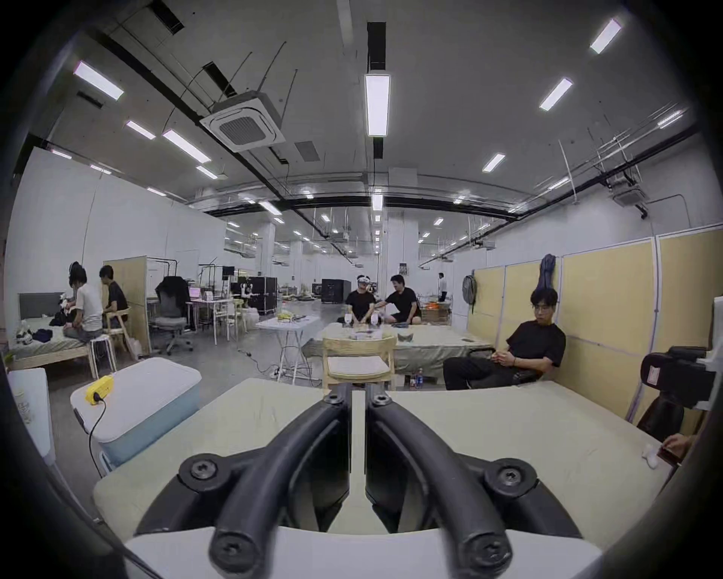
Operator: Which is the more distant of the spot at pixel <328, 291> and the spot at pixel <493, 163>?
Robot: The spot at pixel <328, 291>.
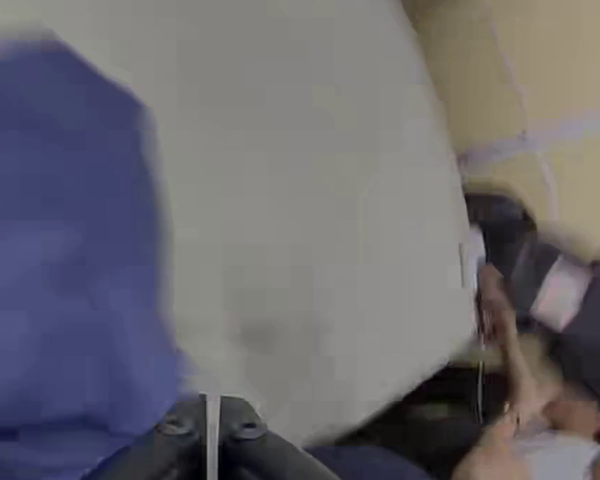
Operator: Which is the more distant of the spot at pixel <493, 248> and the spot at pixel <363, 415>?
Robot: The spot at pixel <493, 248>.
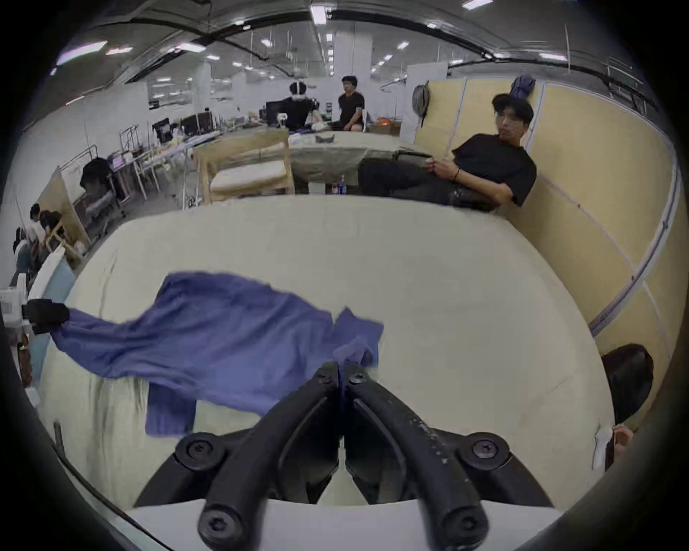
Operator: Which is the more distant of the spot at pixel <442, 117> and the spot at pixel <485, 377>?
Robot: The spot at pixel <442, 117>.
